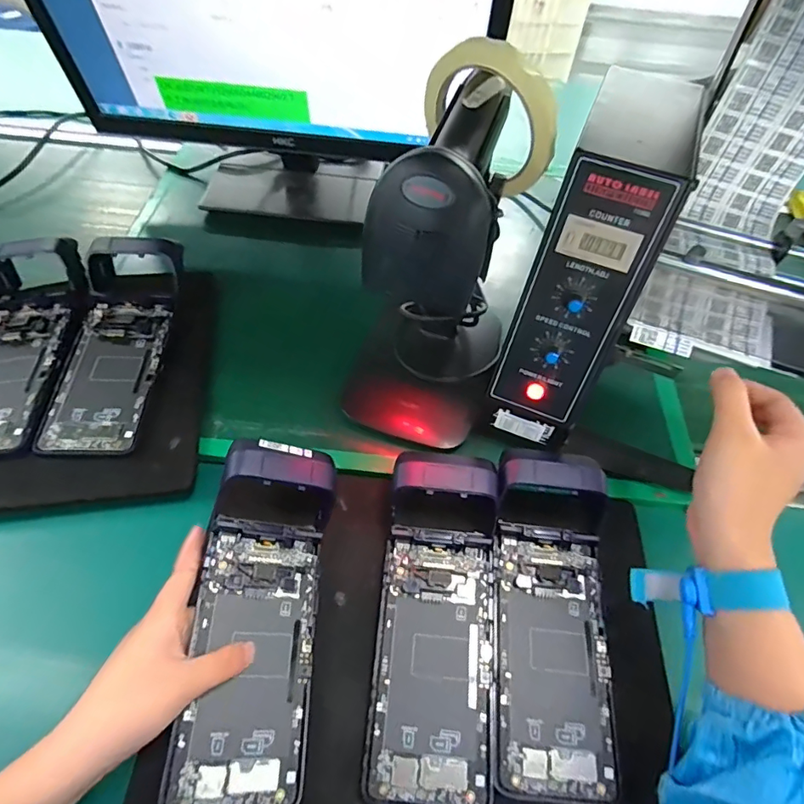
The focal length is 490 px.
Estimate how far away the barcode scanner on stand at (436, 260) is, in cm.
37.2
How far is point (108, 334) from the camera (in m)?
0.412
